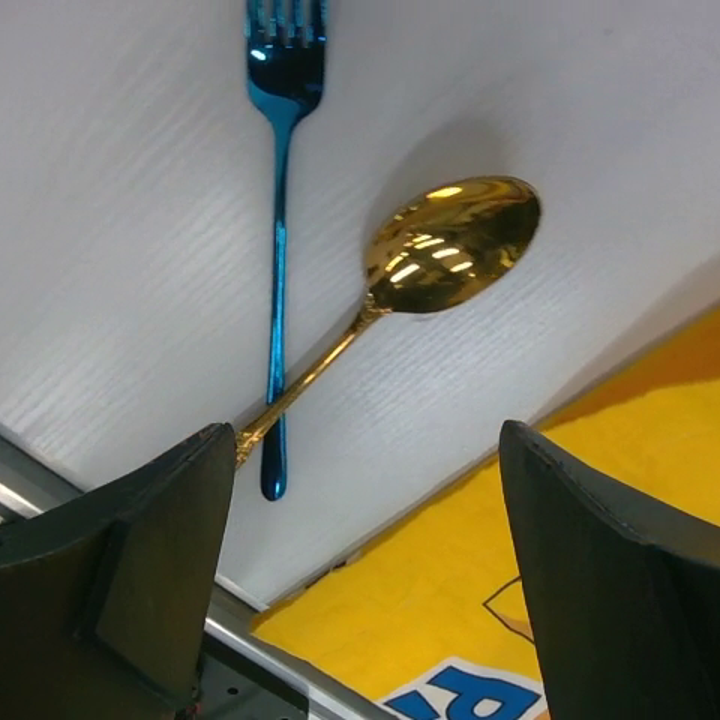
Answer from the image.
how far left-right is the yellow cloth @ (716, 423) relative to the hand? About 5.8in right, I think.
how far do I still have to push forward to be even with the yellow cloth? Estimated 2.3in.
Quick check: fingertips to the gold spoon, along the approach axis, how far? Looks like 2.6in.
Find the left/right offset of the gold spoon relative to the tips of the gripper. 1.1in right, approximately.
